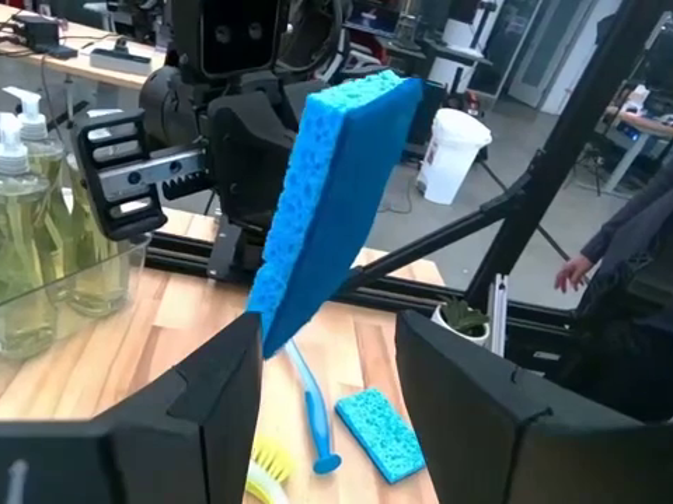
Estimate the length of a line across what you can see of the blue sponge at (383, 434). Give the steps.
Real size ≈ 10.2 cm
Edge pixels: (355, 395), (412, 473)
Size in the image = √((412 - 355)² + (473 - 395)²) = 97 px
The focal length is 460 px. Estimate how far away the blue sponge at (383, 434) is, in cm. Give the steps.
Distance = focal length × real size / size in the image = 460 × 10.2 / 97 = 48.4 cm
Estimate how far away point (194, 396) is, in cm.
6.5
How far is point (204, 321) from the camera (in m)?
0.609
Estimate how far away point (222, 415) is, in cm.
6.8
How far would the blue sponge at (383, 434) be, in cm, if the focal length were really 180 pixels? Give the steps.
Distance = focal length × real size / size in the image = 180 × 10.2 / 97 = 18.9 cm
